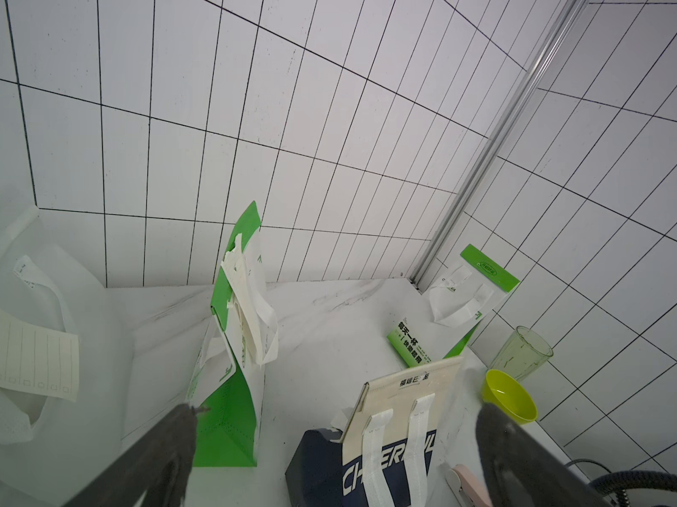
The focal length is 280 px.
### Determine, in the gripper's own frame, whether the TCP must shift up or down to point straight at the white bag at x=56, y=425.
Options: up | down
down

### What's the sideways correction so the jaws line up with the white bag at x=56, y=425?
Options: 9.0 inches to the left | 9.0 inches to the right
9.0 inches to the left

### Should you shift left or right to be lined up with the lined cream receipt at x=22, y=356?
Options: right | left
left

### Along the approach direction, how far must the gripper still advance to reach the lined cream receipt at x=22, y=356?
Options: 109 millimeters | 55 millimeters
109 millimeters

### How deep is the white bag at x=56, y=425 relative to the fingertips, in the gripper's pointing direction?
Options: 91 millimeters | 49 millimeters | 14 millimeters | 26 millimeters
91 millimeters

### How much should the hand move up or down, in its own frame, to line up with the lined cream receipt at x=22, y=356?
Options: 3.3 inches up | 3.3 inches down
3.3 inches down

